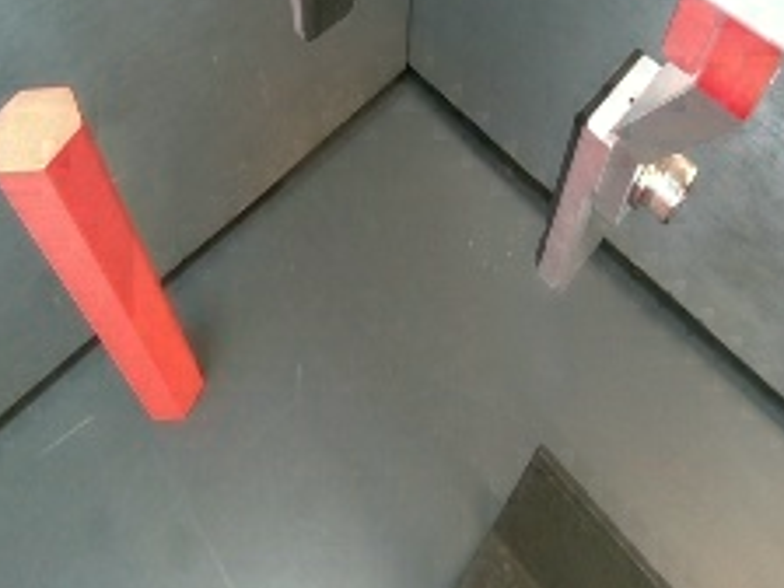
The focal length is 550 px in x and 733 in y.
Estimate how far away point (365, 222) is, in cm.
35.5
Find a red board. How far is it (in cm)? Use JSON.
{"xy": [43, 155], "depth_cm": 17.7}
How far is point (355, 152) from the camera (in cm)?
38.3
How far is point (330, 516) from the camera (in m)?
0.271
